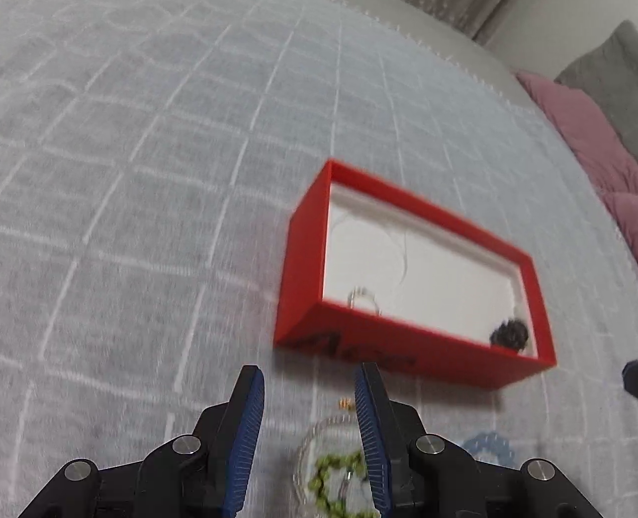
distance from camera to the surface at x=525, y=48 = 1341 mm
distance from camera to the surface at x=151, y=287 = 174 mm
distance from camera to the surface at x=453, y=367 = 185 mm
distance from camera to the surface at x=37, y=184 = 179 mm
